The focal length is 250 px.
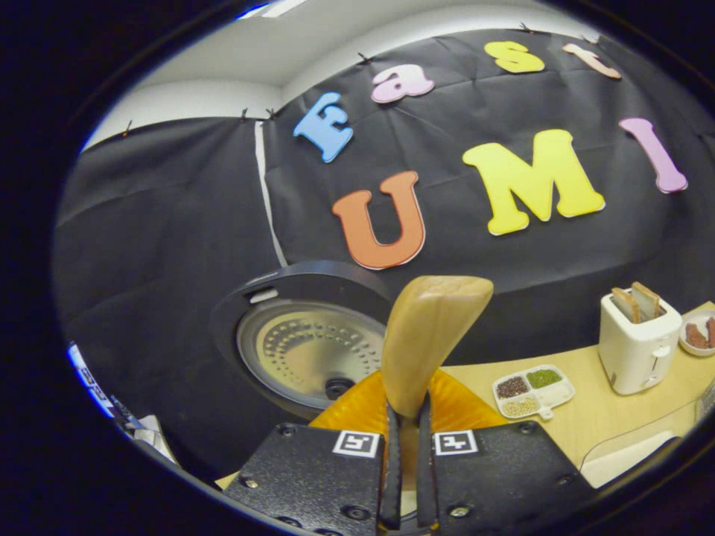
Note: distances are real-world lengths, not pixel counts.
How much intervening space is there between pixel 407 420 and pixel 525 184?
2.218 feet

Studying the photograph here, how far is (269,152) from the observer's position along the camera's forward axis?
95.6 cm

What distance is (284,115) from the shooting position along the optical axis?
93.0 centimetres

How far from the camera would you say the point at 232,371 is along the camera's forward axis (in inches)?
33.70

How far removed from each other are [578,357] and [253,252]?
3.438 feet

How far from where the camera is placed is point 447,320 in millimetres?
77

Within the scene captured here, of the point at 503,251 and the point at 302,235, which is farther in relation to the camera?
the point at 302,235

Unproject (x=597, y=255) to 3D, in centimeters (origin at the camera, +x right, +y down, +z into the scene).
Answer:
(61.2, -4.4, 38.3)

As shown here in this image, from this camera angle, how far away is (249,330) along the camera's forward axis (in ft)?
0.710

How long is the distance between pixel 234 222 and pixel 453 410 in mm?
934

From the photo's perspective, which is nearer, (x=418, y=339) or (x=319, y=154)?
(x=418, y=339)

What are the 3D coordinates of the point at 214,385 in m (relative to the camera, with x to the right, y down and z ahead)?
(-0.660, 0.558, 0.793)

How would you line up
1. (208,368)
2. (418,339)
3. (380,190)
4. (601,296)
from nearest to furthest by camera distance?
(418,339), (601,296), (380,190), (208,368)

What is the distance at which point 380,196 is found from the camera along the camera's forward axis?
2.346ft

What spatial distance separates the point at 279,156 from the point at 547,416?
1301mm

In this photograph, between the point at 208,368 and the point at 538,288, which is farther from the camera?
the point at 208,368

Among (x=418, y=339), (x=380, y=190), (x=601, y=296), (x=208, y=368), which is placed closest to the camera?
(x=418, y=339)

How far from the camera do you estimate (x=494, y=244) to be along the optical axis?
1.831ft

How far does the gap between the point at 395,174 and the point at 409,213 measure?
153mm

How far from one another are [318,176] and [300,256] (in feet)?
1.129

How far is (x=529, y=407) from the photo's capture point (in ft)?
0.946

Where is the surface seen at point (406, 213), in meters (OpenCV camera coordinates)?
(0.139, -0.183, 0.676)

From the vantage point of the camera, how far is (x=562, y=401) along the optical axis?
0.251 m
